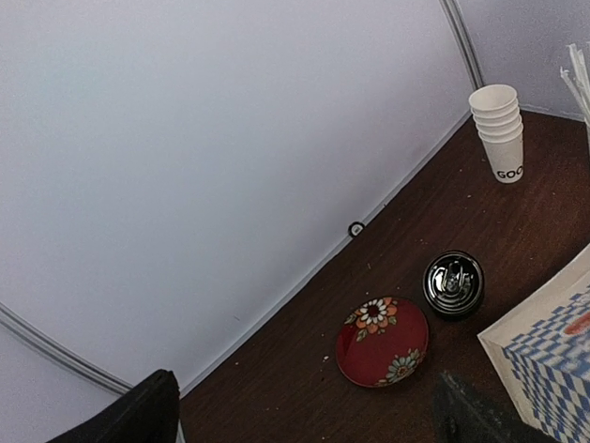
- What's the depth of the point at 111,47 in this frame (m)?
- 0.393 m
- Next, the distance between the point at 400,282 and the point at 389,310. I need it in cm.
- 5.9 cm
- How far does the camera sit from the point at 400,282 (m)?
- 0.528 m
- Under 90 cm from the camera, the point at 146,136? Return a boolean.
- true
